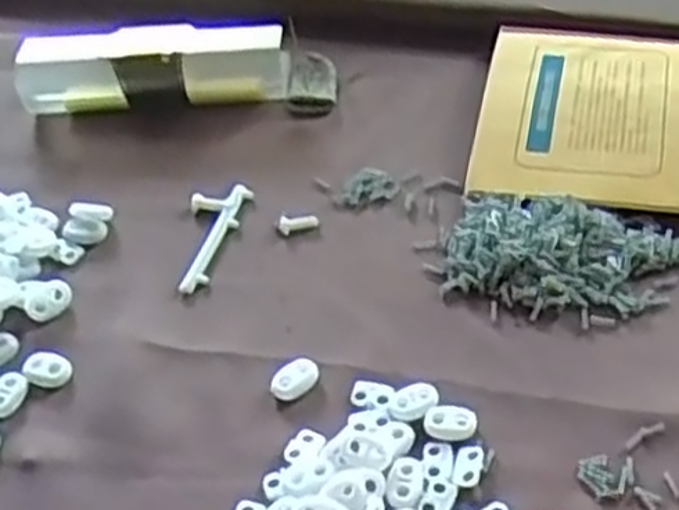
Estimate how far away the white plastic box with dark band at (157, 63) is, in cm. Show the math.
Endpoints: (14, 72), (334, 65)
Physical size ≈ 18.7 cm
Size in the image = √((334 − 14)² + (72 − 65)²) = 320 px
Focal length ≈ 990 px
Depth = focal length × physical size ÷ size in the image = 990 × 18.7 ÷ 320 = 57.9 cm
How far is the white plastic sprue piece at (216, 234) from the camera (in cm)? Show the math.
Endpoints: (240, 183), (183, 297)
Physical size ≈ 6.5 cm
Size in the image = √((240 − 183)² + (297 − 183)²) = 127 px
Depth = focal length × physical size ÷ size in the image = 990 × 6.5 ÷ 127 = 50.7 cm
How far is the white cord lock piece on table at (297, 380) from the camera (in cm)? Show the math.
Endpoints: (270, 380), (318, 380)
Physical size ≈ 2.1 cm
Size in the image = 318 − 270 = 48 px
Depth = focal length × physical size ÷ size in the image = 990 × 2.1 ÷ 48 = 43.3 cm
